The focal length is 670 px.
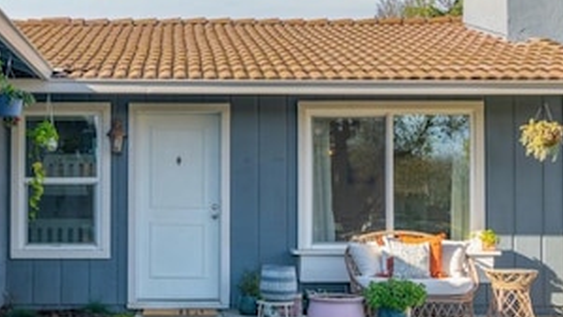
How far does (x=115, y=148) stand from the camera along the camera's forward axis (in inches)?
284

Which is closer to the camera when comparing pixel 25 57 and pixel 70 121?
pixel 25 57

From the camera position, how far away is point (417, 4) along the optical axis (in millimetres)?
20626

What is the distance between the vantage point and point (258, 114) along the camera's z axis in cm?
756

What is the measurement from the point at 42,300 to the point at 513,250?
5.19 m

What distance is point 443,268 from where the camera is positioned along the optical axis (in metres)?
7.48

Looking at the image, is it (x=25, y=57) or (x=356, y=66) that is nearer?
(x=25, y=57)

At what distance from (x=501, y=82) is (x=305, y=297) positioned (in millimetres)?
2971

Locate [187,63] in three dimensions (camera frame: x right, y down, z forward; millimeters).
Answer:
(-1058, -1061, 7491)

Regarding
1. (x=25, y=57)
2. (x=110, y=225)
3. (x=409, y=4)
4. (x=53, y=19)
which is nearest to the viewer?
(x=25, y=57)

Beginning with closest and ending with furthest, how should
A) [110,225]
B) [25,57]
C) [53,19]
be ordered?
1. [25,57]
2. [110,225]
3. [53,19]

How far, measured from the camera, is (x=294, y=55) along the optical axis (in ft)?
26.9

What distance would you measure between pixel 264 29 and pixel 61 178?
4.22 metres

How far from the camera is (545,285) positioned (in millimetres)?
7892

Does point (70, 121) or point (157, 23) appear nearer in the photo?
point (70, 121)

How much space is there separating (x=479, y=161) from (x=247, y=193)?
254cm

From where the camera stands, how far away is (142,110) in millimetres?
7396

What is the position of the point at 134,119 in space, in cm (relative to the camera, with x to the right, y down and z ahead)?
(-164, -43, 738)

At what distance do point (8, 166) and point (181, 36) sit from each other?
337 cm

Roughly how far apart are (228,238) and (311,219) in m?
0.94

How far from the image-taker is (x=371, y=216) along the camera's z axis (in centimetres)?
775

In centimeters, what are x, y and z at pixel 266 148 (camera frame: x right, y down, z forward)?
(-18, -11, 755)

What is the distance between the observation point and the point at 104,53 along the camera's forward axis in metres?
7.85
